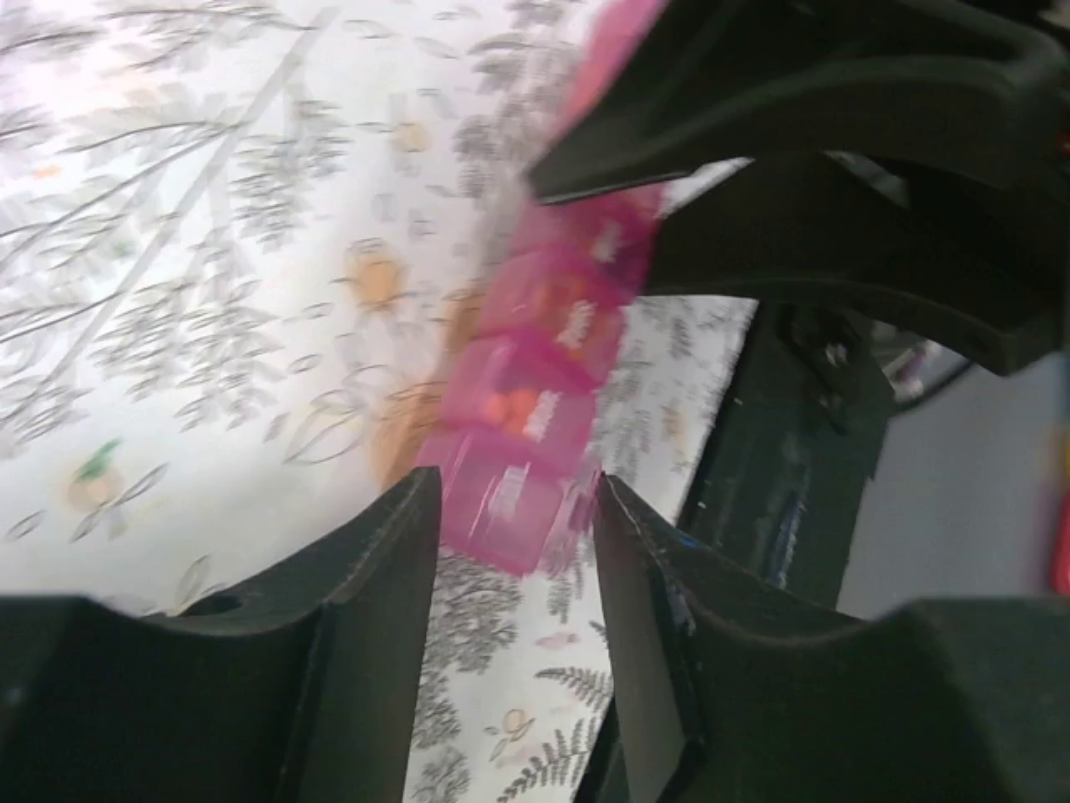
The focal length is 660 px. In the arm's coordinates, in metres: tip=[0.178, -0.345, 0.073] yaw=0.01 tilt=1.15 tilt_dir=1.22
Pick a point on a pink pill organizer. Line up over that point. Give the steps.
Pink pill organizer: pixel (507, 444)
Spot straight below the gripper: (475, 488)
Offset right in the image ≈ 0.008 m
Offset up in the image ≈ 0.011 m
Image right, in the arm's axes = (cos(yaw), sin(yaw)) = (cos(0.01), sin(0.01)) = (1.000, 0.010)
Image up, in the arm's axes = (-sin(yaw), cos(yaw)) = (-0.010, 1.000)
Move = offset right × image right + offset up × image up = 0.008 × (1.000, 0.010) + 0.011 × (-0.010, 1.000) = (0.008, 0.011) m
Goal = tip + move = (0.178, -0.345) + (0.008, 0.011) = (0.186, -0.334) m
Length of the move = √(0.008² + 0.011²) = 0.014 m
Lined up before the move (within 0.02 m)? 0.014 < 0.02, so yes
